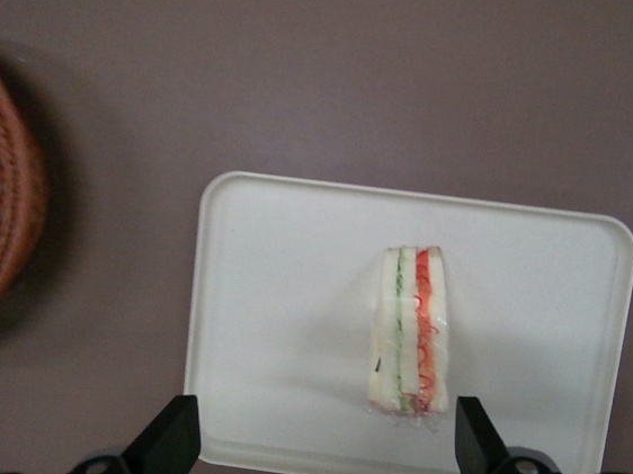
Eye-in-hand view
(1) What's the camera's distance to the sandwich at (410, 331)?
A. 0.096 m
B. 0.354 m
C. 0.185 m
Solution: B. 0.354 m
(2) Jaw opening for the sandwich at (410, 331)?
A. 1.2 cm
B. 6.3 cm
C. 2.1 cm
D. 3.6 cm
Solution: B. 6.3 cm
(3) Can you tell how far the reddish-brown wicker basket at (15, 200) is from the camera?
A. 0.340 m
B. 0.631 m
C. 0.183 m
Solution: A. 0.340 m
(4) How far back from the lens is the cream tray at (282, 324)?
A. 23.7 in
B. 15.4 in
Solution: B. 15.4 in
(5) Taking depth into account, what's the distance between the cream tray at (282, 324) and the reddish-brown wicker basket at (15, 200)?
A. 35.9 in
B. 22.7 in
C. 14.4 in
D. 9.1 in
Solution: D. 9.1 in
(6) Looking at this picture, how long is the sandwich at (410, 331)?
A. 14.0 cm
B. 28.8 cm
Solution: A. 14.0 cm
